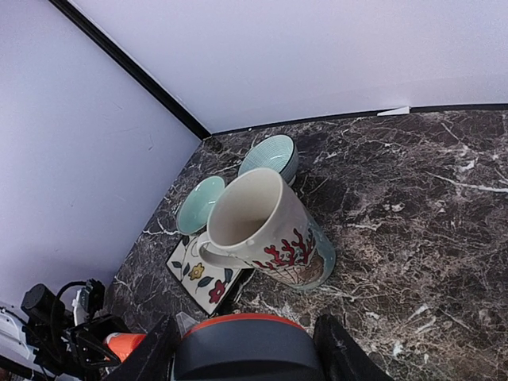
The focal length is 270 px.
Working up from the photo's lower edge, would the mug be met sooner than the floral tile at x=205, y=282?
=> No
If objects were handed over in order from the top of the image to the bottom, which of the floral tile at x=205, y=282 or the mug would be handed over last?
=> The floral tile
